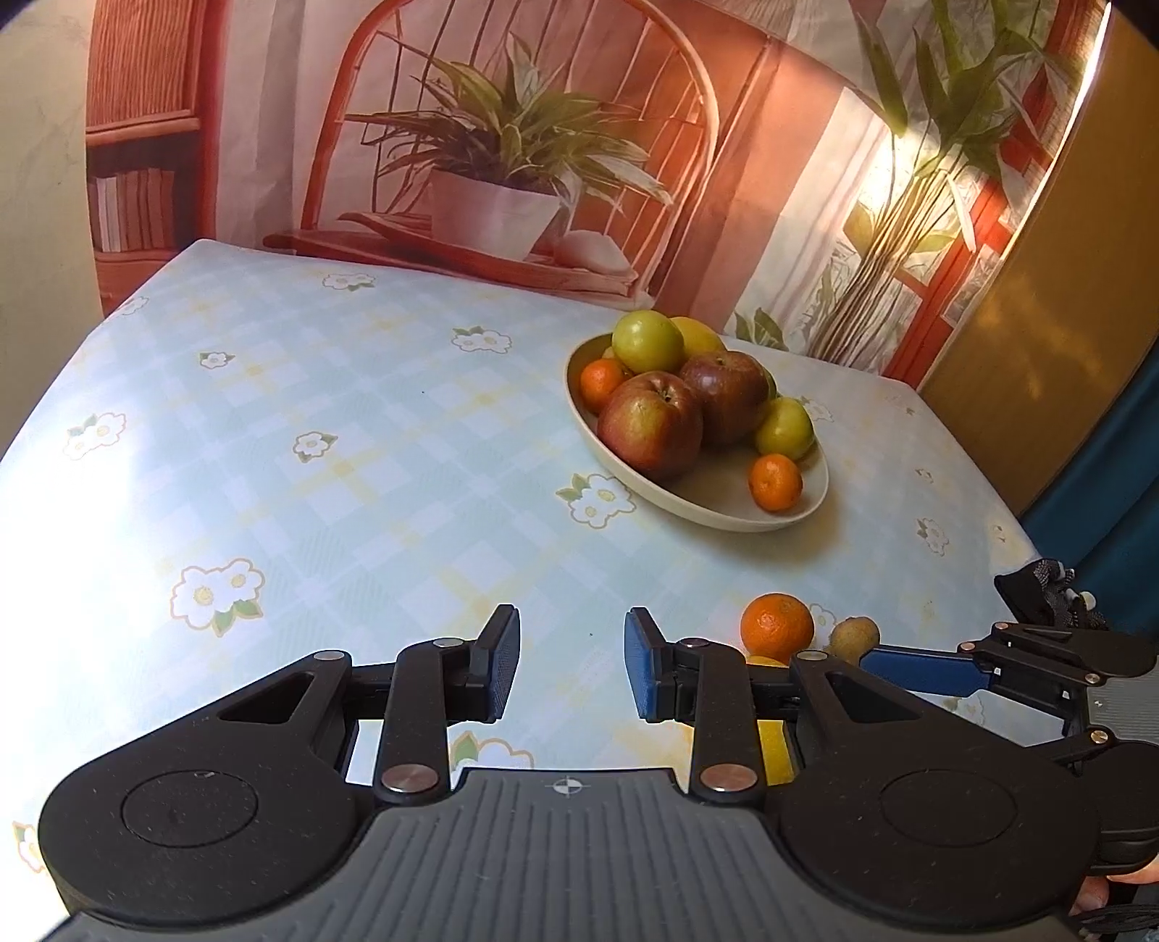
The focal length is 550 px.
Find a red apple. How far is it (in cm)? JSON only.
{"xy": [650, 423], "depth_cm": 28.2}
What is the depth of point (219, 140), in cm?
39.0
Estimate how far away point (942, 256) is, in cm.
57.9
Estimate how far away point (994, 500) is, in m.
0.483
